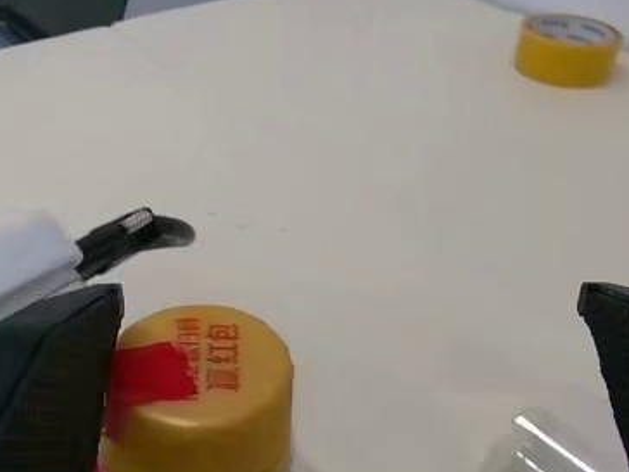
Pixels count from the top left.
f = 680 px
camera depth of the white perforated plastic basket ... not in this picture
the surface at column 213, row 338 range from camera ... 10.7 centimetres
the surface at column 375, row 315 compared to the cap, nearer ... the cap
